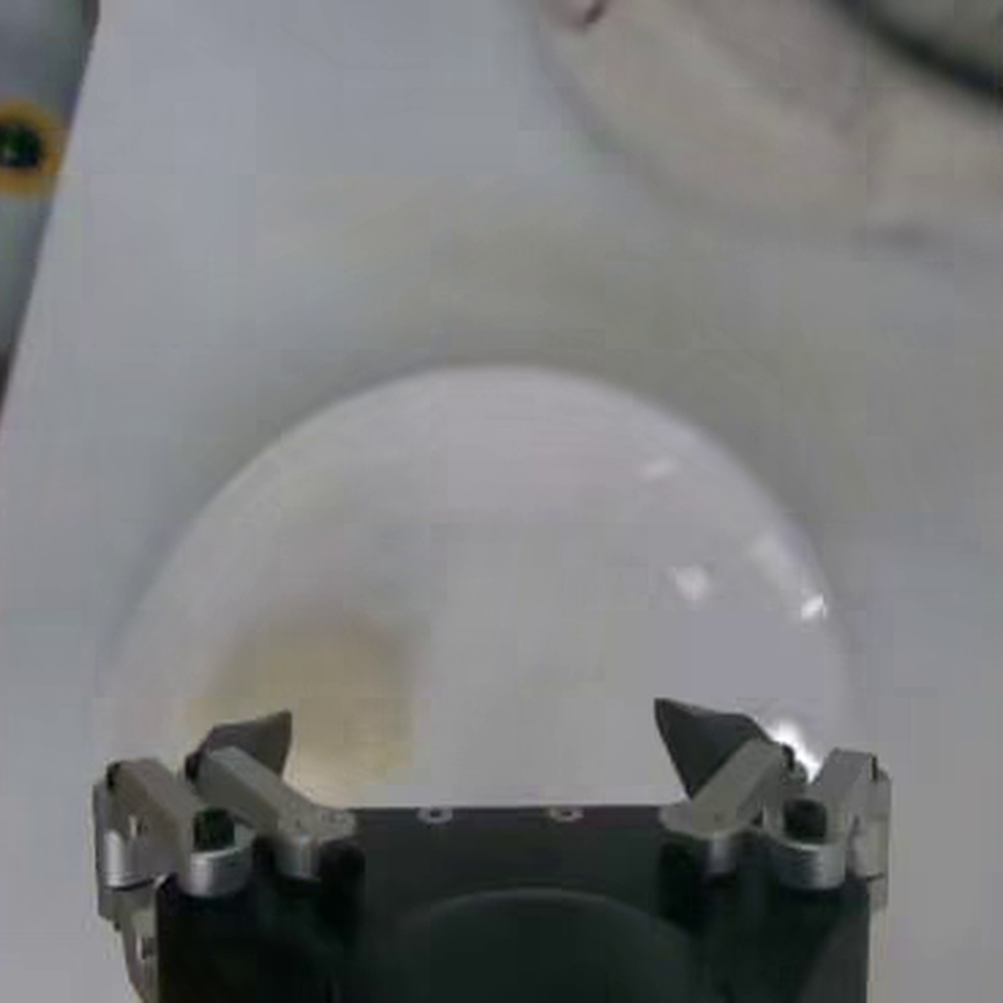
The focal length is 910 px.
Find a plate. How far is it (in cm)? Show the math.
Pixel: (486, 549)
Edge pixels: (151, 587), (824, 587)
Span in the image = 824 − 151 = 673 px
Real span ≈ 28.2 cm
Depth = focal length × real span / span in the image = 910 × 28.2 / 673 = 38.1 cm
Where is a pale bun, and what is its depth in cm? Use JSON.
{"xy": [306, 677], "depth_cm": 37.0}
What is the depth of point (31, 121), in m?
0.851
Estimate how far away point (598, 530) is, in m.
0.389
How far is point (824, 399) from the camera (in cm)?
41.7
